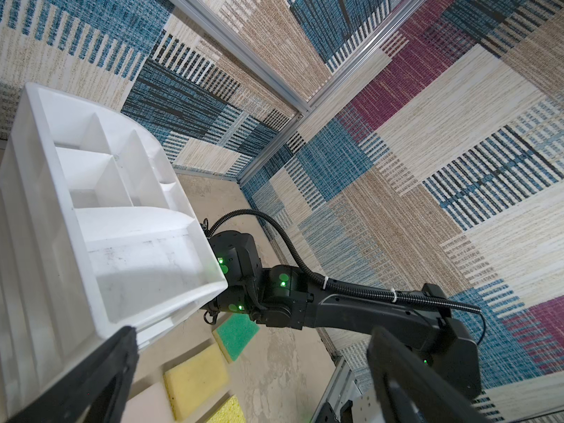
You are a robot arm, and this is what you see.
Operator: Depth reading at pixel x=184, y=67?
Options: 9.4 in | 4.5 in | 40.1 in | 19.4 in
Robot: 19.4 in
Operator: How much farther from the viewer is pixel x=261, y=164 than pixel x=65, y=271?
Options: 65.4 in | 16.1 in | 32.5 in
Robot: 32.5 in
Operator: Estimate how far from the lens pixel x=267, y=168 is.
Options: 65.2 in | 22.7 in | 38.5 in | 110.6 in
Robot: 38.5 in
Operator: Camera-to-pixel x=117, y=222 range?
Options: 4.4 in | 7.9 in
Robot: 7.9 in
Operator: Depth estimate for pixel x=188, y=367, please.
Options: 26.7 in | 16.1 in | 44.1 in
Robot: 16.1 in
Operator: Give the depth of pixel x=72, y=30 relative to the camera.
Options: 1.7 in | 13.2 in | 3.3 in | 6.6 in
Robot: 13.2 in
